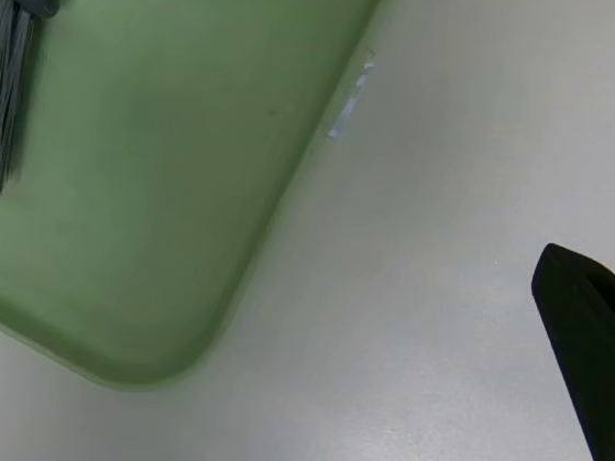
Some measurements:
1. How far back from the lens is the spot at pixel (130, 252)?
a) 250 mm
b) 382 mm
a)
2. how far away is the spot at pixel (84, 97) from the camera in this shot
a) 60 mm
b) 123 mm
c) 250 mm
d) 30 mm
c)
3. Camera-to-spot at pixel (489, 210) range?
a) 248 mm
b) 119 mm
a)
